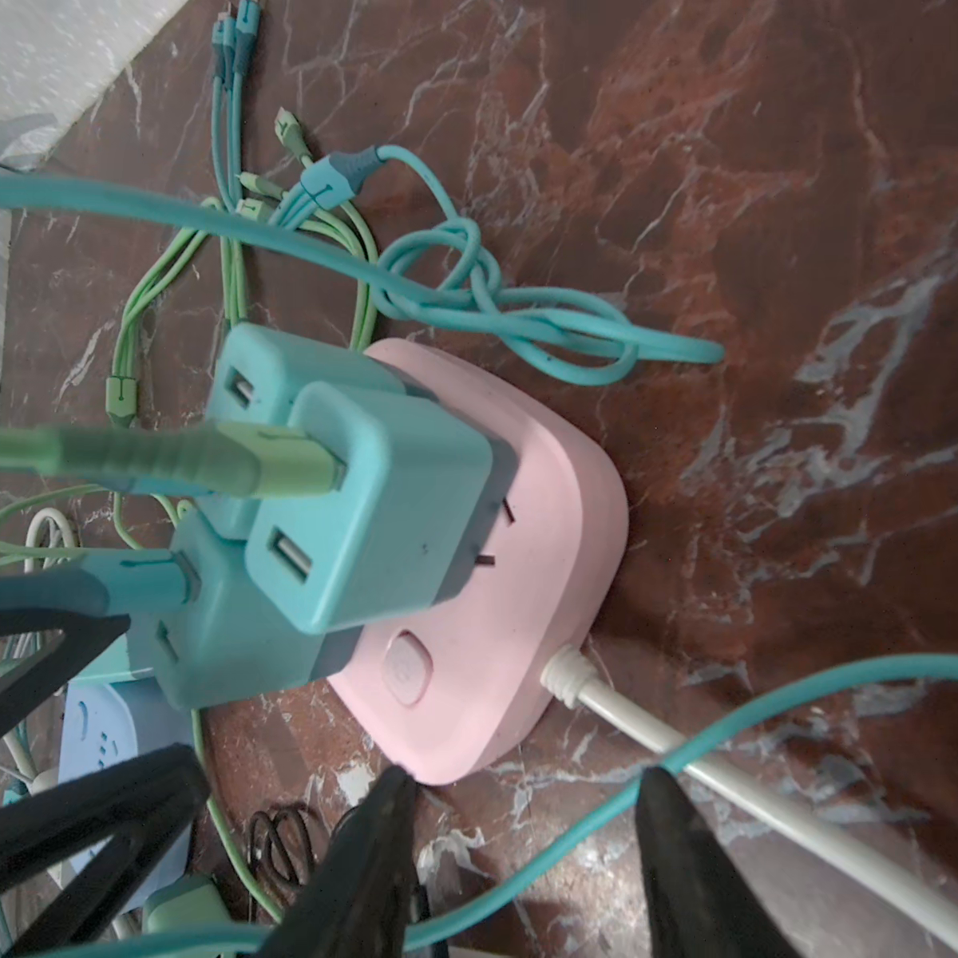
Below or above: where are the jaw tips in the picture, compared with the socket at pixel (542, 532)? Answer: Below.
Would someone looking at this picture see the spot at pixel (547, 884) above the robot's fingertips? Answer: No.
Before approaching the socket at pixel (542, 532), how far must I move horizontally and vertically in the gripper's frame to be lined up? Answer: Right: 0.007 meters, up: 0.023 meters.
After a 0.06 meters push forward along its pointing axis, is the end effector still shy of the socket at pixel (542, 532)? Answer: No.
